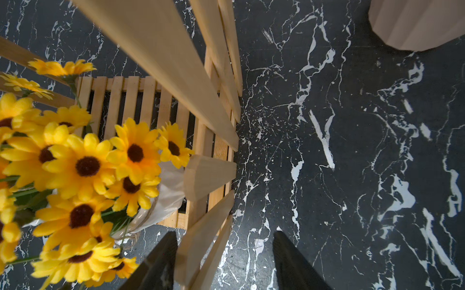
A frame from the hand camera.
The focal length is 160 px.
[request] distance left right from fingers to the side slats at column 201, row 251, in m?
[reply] 0.016 metres to the left
